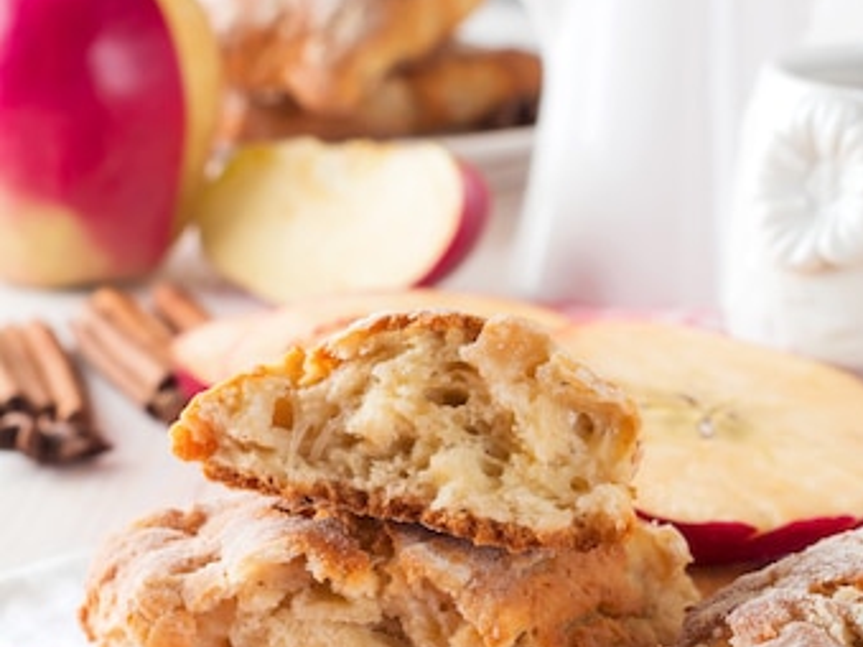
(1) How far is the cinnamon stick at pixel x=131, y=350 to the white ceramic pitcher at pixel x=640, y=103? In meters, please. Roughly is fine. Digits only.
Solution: 0.13
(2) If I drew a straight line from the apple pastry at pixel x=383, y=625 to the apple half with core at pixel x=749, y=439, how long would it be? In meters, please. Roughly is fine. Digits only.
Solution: 0.12
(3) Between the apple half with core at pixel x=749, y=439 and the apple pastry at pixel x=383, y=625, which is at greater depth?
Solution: apple half with core
